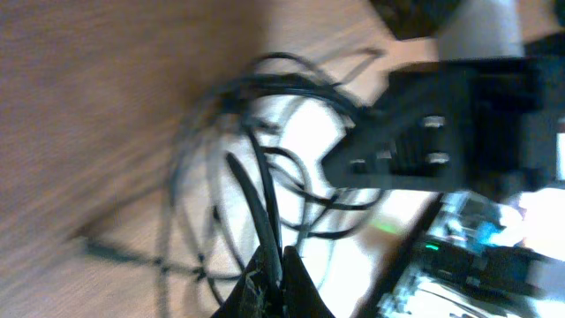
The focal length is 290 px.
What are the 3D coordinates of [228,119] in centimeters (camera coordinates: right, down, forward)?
(-4.2, -3.0, 21.9)

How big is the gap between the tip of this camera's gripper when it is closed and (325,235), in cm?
23.5

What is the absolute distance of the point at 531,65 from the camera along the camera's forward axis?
12.6cm

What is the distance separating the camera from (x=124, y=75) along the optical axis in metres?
0.168

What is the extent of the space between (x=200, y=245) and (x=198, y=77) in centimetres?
12.4

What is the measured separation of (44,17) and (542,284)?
50.9cm

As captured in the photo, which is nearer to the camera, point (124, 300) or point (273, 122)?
point (124, 300)

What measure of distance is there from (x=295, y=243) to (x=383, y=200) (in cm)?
17.1

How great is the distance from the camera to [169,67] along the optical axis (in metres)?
0.184

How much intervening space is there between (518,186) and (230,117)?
181mm

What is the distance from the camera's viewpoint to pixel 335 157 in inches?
6.27

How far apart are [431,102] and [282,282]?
121 millimetres

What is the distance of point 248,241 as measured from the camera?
0.815 feet

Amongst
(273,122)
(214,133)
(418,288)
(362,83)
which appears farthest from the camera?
(418,288)

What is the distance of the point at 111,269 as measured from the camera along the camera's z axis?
0.585 feet

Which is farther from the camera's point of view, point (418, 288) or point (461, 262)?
point (418, 288)

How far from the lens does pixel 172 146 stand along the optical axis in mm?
193

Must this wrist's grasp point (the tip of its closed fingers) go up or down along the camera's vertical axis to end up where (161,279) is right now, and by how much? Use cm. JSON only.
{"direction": "down", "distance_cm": 5.1}

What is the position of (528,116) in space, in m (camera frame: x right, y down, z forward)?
(0.114, -0.020, 0.132)

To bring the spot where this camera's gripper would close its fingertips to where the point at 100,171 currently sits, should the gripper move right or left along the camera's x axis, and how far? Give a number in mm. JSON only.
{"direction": "left", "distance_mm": 106}

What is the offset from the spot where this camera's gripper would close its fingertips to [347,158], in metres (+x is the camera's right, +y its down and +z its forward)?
(0.036, -0.034, 0.064)

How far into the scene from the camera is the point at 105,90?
163 mm

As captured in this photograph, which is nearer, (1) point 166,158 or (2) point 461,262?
(1) point 166,158

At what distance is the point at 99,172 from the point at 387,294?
1.346 feet

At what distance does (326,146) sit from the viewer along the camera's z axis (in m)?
0.299

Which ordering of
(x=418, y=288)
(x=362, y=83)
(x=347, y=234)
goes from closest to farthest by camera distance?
1. (x=362, y=83)
2. (x=347, y=234)
3. (x=418, y=288)

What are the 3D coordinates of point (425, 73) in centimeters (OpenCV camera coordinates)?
(7.5, -4.5, 14.9)
